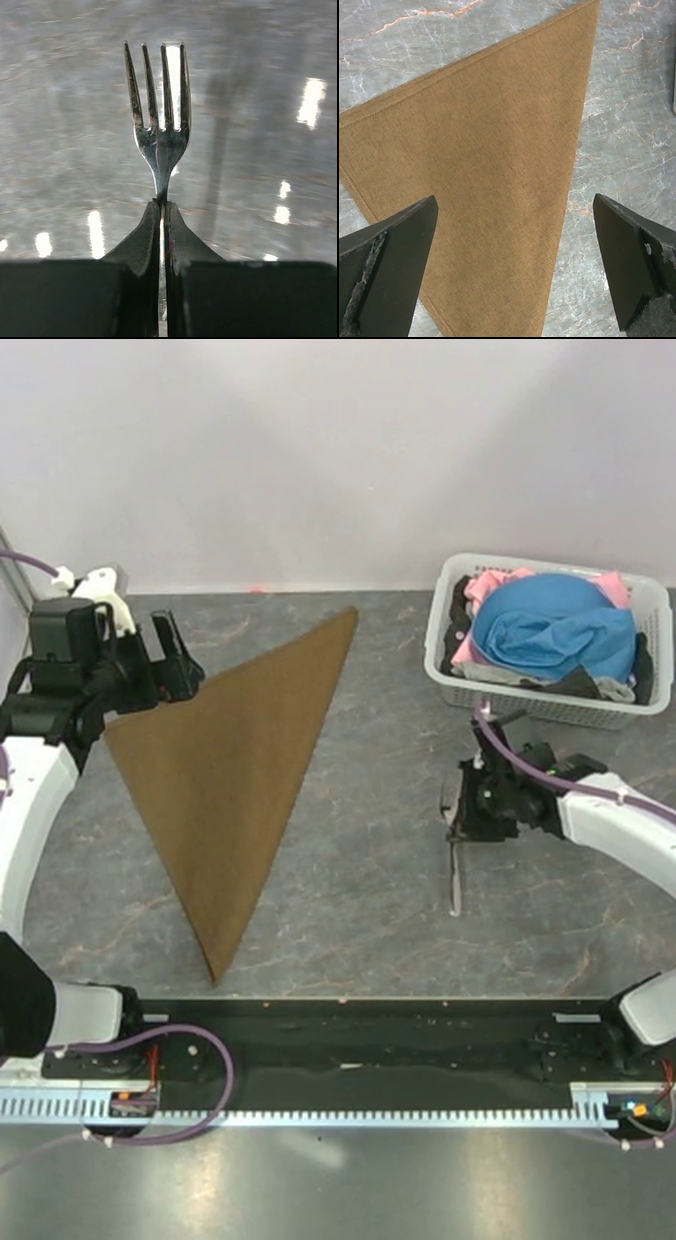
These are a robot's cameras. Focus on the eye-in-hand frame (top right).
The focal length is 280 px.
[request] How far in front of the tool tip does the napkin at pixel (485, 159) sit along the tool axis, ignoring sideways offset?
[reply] Roughly 17.0 cm.
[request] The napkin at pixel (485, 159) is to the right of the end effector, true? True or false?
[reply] False.
